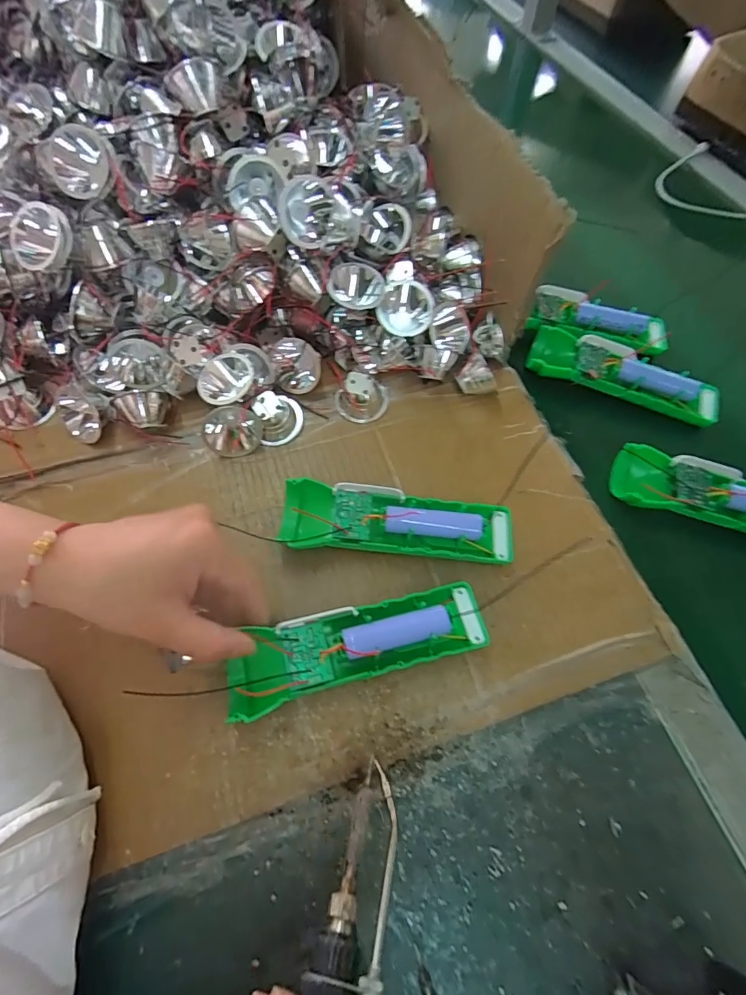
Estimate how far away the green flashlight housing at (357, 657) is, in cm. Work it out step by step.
Opposite edges: (226, 684), (477, 602)
Physical span ≈ 16.3 cm
Span in the image = √((477 - 226)² + (684 - 602)²) = 264 px
Focal length ≈ 450 px
Distance from the camera = focal length × physical span / span in the image = 450 × 16.3 / 264 = 27.8 cm
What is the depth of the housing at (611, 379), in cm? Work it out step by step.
Opposite edges: (531, 344), (718, 404)
Physical span ≈ 17.1 cm
Span in the image = √((718 - 531)² + (404 - 344)²) = 196 px
Distance from the camera = focal length × physical span / span in the image = 450 × 17.1 / 196 = 39.3 cm
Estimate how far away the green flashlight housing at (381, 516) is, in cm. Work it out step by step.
Opposite edges: (281, 513), (511, 531)
Physical span ≈ 16.1 cm
Span in the image = √((511 - 281)² + (531 - 513)²) = 231 px
Distance from the camera = focal length × physical span / span in the image = 450 × 16.1 / 231 = 31.4 cm
